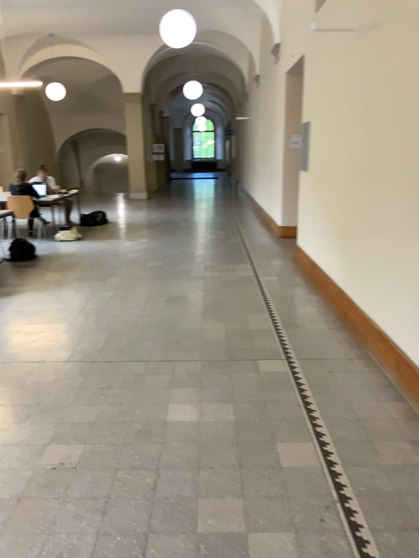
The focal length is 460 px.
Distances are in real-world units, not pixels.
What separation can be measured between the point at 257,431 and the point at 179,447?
0.45m

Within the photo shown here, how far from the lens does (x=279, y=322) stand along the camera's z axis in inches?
164

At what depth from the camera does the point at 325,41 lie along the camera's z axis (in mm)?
4586

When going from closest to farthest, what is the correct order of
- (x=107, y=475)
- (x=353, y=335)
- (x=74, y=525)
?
(x=74, y=525) → (x=107, y=475) → (x=353, y=335)

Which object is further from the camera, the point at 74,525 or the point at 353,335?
the point at 353,335

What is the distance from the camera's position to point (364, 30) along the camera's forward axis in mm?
3521

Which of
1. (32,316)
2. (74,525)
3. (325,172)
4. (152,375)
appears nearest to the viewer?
(74,525)

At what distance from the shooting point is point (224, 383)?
3098 mm

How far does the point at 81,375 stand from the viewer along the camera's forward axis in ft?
10.6

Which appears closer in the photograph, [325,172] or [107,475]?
[107,475]

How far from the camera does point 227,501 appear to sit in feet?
6.72

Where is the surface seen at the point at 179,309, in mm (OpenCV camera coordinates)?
(-286, 354, 4488)

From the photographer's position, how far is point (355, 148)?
371 cm

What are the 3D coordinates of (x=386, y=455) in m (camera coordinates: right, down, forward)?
(0.89, 0.92, 2.33)

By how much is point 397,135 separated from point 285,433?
194cm

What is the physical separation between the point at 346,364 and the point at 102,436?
1795 millimetres

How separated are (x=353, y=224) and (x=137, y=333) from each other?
6.61ft

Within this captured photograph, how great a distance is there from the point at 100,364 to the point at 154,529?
1.63m

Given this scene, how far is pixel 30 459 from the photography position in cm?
234

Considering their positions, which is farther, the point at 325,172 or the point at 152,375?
the point at 325,172

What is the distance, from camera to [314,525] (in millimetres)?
1911

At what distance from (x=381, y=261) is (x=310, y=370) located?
0.91m

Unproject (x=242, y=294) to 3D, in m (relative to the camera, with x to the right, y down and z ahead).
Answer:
(0.36, 0.23, 4.93)
